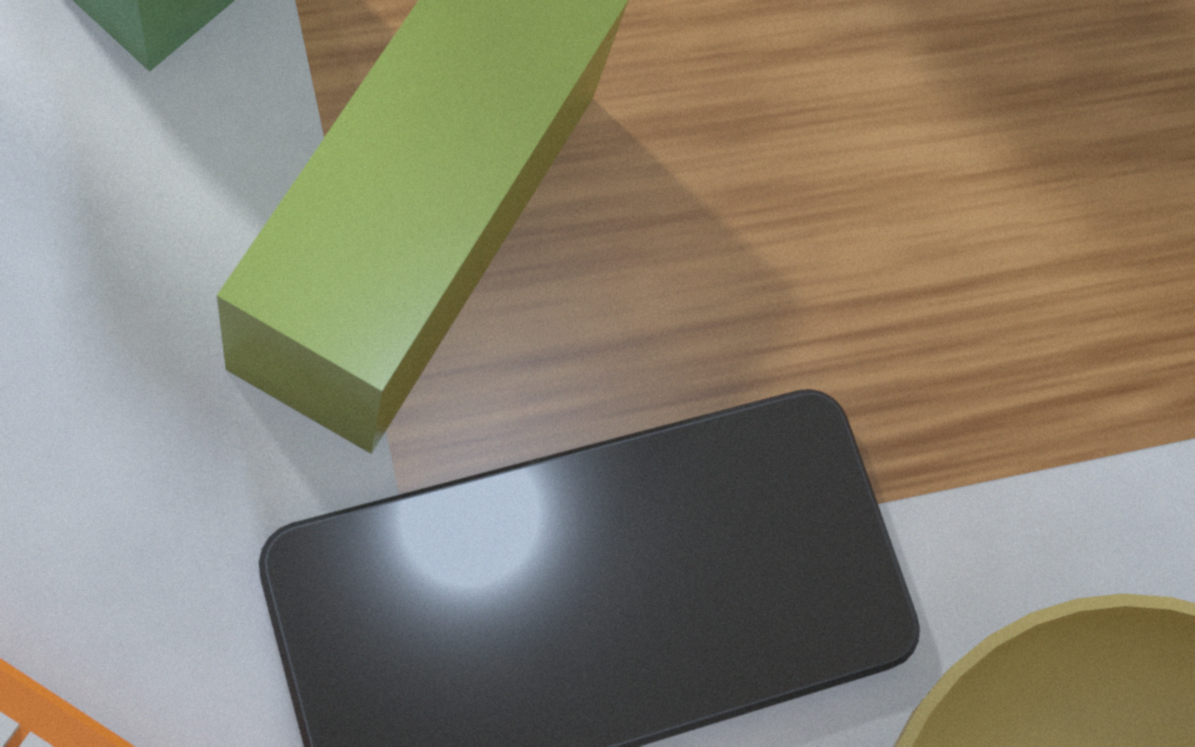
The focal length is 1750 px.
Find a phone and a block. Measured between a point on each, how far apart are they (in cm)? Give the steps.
Phone: at (596, 589), depth ≈ 42.0 cm
Block: at (409, 204), depth ≈ 39.2 cm
Difference across the image ≈ 9.9 cm
Depth difference = 42.0 - 39.2 = 2.8 cm
Total distance = √(difference across the image² + depth difference²) = √(9.9² + 2.8²) = 10.3 cm
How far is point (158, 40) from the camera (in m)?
0.440
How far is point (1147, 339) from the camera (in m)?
0.474
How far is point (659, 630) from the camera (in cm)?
41.9
